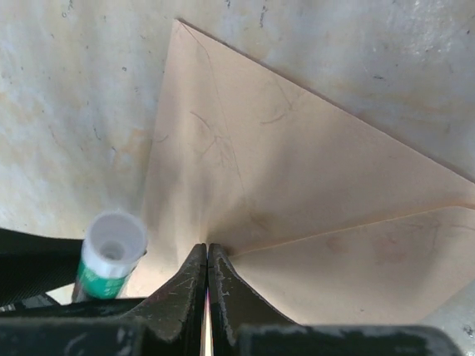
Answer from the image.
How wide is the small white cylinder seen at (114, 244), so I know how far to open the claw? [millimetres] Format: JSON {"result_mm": 18}
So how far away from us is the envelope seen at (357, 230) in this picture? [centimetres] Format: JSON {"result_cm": 10.7}
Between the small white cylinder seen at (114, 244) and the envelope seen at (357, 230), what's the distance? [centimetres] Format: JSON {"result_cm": 7.5}
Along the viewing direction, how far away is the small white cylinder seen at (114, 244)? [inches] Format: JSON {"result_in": 4.4}
